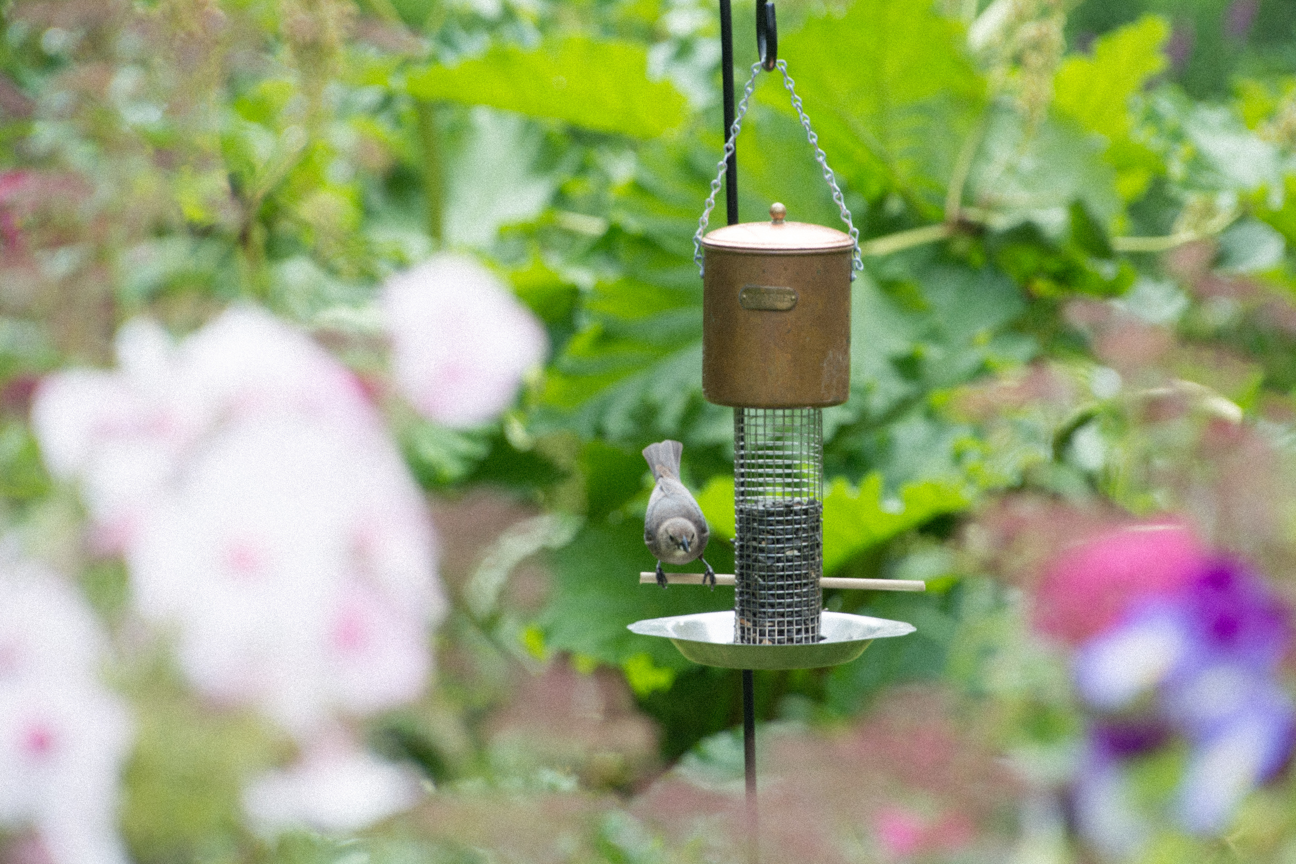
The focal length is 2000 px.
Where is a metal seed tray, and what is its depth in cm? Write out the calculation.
Location: (727, 653)
Edge pixels: (629, 627), (911, 632)
Size in the image = sqrt((911 - 629)**2 + (632 - 627)**2) = 282 px
Actual size ~ 23.0 cm
Distance from the camera = focal length * actual size / size in the image = 2000 * 23.0 / 282 = 163.1 cm
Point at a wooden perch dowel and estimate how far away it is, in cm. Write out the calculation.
Location: (823, 583)
Edge pixels: (639, 575), (924, 585)
Size in the image = sqrt((924 - 639)**2 + (585 - 575)**2) = 285 px
Actual size ~ 25.0 cm
Distance from the camera = focal length * actual size / size in the image = 2000 * 25.0 / 285 = 175.4 cm
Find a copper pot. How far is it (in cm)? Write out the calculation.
Location: (775, 315)
Edge pixels: (775, 406), (778, 203)
Size in the image = sqrt((778 - 775)**2 + (406 - 203)**2) = 203 px
Actual size ~ 16.8 cm
Distance from the camera = focal length * actual size / size in the image = 2000 * 16.8 / 203 = 165.5 cm
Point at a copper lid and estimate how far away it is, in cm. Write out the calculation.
Location: (778, 236)
Edge pixels: (703, 237), (853, 241)
Size in the image = sqrt((853 - 703)**2 + (241 - 237)**2) = 150 px
Actual size ~ 12.4 cm
Distance from the camera = focal length * actual size / size in the image = 2000 * 12.4 / 150 = 165.3 cm
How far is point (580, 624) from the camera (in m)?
2.288
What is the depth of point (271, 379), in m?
1.028
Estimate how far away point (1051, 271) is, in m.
2.559
